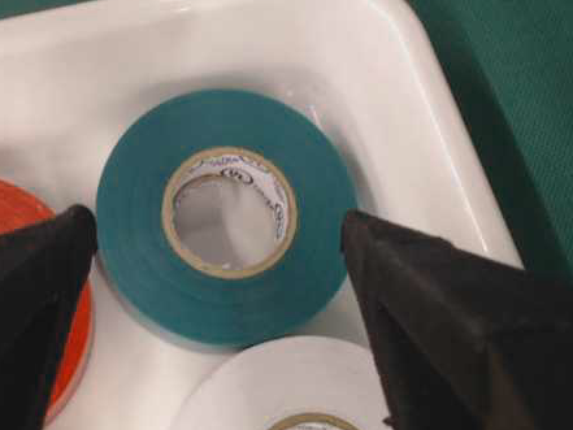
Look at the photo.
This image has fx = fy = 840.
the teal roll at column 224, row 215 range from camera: 24.7 cm
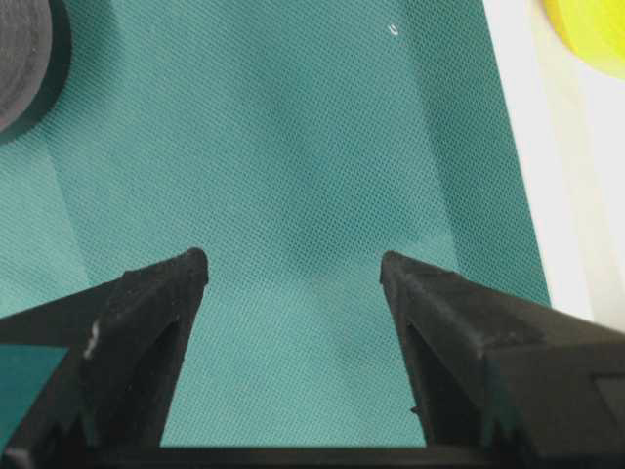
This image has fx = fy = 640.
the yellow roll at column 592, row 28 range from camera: 18.7 cm
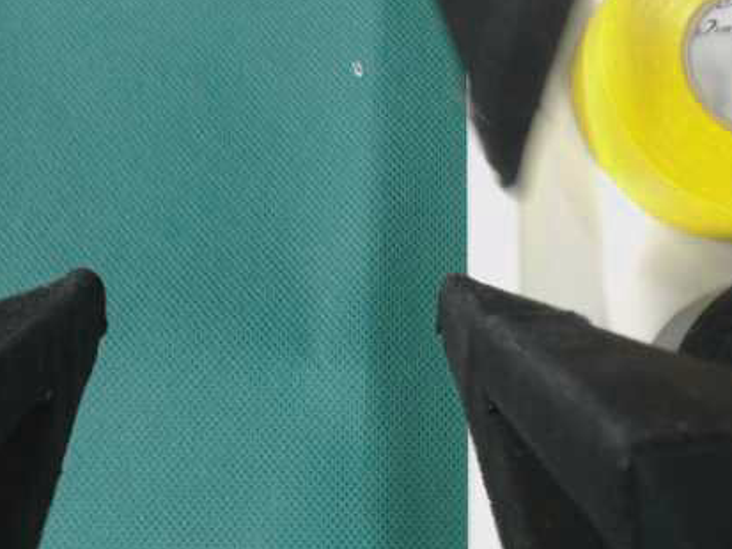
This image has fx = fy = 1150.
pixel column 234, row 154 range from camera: 25.8 cm
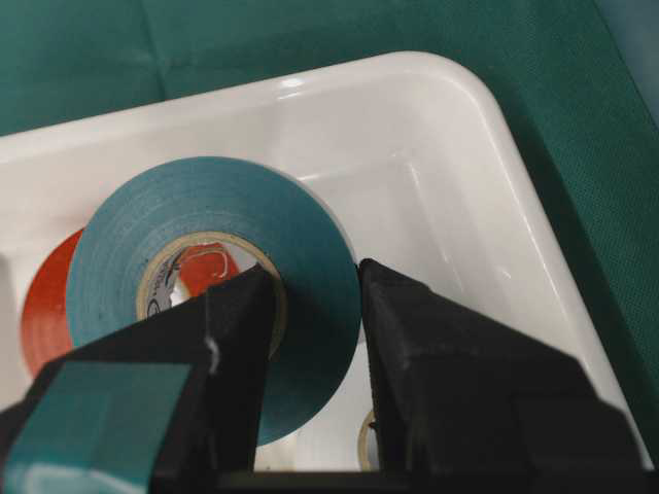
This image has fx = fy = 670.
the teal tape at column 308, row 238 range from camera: 14.1 cm
